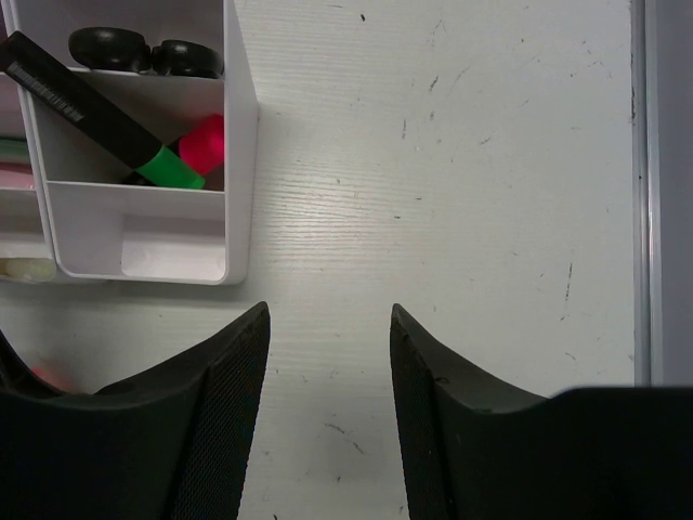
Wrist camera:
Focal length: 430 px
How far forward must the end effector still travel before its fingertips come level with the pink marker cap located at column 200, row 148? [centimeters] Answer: around 12.5 cm
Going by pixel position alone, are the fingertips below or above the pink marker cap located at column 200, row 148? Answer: below
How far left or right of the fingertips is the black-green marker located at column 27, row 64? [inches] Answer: 5.3 in to the left
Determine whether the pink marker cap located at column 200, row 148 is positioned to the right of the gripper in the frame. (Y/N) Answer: N
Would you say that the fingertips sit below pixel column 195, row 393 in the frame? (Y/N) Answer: N
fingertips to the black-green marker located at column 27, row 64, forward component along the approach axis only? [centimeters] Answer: around 10.2 cm
